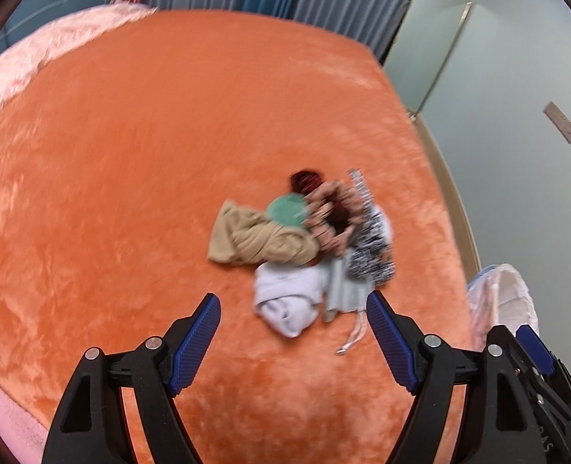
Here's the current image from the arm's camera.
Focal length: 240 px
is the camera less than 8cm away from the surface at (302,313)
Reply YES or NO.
NO

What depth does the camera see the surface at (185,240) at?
23.2cm

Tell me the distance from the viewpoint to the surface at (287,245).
19.2cm

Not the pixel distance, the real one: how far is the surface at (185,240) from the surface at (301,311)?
13.8cm

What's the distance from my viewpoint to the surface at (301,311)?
18.5cm

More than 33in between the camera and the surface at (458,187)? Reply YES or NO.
YES

